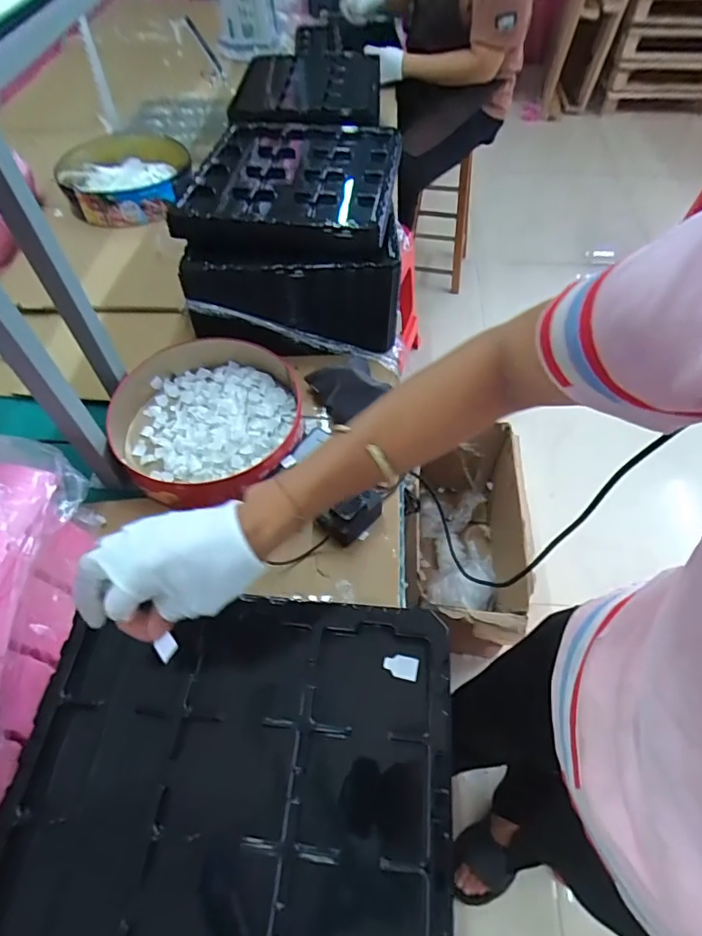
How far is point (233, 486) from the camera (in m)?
0.756
